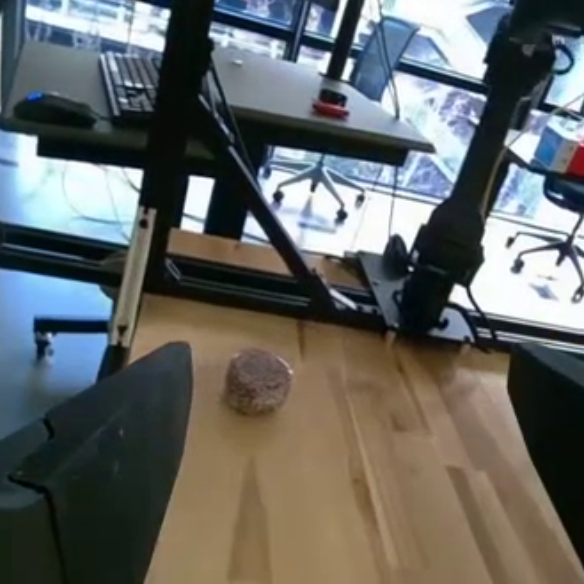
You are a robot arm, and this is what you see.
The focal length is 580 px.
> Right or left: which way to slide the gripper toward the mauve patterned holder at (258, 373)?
That's left.
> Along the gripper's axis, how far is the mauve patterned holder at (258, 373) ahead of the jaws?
Approx. 38 cm.
